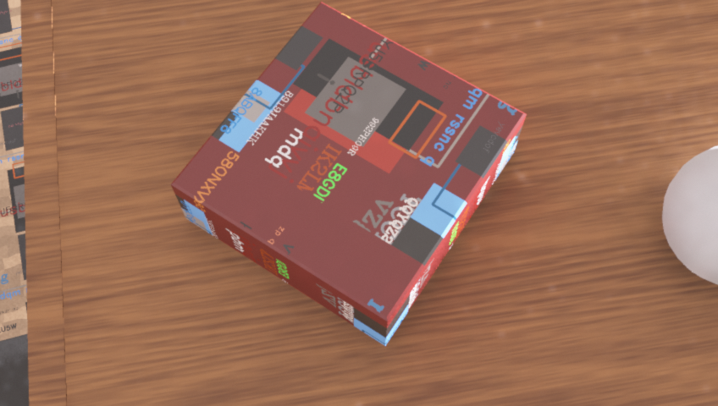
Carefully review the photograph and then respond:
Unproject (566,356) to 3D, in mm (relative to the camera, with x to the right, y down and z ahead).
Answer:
(63, 46, 272)

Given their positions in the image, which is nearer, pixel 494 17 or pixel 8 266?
pixel 494 17

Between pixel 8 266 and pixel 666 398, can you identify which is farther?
pixel 8 266

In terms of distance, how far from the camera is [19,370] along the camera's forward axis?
752 millimetres

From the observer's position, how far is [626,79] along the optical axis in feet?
1.02

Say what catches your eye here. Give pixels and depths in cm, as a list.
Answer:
- box (350,169): 26.7 cm

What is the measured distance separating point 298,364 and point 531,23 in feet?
0.48

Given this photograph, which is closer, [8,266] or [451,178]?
[451,178]

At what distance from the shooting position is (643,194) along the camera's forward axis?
0.29 metres

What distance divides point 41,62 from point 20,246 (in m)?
1.54

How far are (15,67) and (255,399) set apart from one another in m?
1.82

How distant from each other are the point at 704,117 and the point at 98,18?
214 millimetres

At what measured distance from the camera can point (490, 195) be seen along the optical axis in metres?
0.29

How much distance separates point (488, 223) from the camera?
0.29 meters

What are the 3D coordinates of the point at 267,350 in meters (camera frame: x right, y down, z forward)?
(-0.028, 0.045, 0.273)

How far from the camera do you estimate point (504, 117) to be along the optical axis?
0.28 metres

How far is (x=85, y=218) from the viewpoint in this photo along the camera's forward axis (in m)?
0.29

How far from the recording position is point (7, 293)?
170.8 cm
